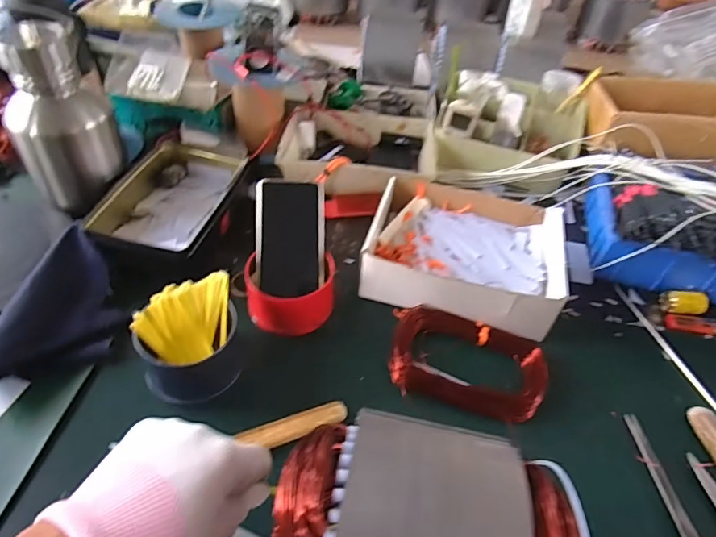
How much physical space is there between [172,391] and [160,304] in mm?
91

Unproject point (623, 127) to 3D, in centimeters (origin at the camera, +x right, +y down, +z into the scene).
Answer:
(40.7, -21.6, 72.1)

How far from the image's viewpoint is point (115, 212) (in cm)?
62.7

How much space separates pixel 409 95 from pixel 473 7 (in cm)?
50.8

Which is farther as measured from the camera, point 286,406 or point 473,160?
point 473,160

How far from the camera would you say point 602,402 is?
53.2cm

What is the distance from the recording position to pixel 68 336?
1.676 feet

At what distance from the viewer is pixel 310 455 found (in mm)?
281

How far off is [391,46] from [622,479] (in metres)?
0.789

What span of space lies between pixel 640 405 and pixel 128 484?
1.723 feet

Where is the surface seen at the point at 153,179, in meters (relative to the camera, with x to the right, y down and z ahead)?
(-0.302, -0.132, 0.696)

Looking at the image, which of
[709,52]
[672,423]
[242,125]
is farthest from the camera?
[709,52]

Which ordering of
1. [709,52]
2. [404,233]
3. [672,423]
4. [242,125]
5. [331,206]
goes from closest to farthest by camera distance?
[672,423] → [404,233] → [331,206] → [242,125] → [709,52]

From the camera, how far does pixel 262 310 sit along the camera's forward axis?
1.775 feet

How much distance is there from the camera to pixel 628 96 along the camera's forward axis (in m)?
0.856

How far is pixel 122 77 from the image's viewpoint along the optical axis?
0.819 meters

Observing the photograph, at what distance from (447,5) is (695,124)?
0.732 meters

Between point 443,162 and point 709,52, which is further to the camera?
point 709,52

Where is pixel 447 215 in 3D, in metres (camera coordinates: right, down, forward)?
(0.128, -0.075, 0.671)

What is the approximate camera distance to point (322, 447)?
28.6cm

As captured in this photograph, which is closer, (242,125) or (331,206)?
(331,206)

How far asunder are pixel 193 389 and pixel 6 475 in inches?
6.66

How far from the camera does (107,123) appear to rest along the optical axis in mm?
621
